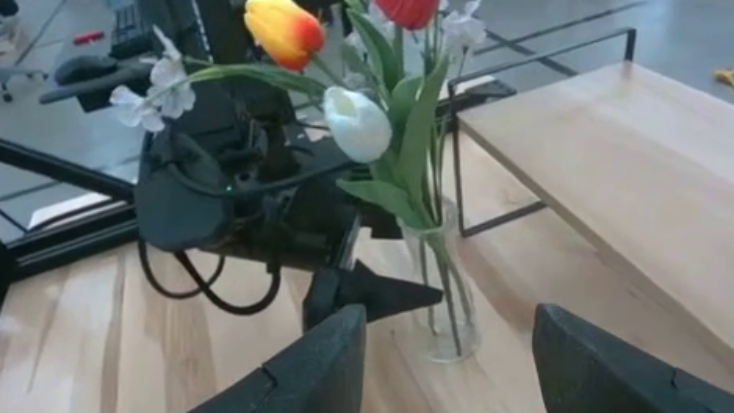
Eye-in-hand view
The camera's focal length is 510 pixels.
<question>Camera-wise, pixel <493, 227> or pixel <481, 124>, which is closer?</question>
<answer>Pixel <481, 124> is closer.</answer>
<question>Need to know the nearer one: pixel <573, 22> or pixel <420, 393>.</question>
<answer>Pixel <420, 393>, I think.</answer>
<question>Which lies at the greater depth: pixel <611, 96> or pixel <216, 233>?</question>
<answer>Pixel <611, 96> is further.</answer>
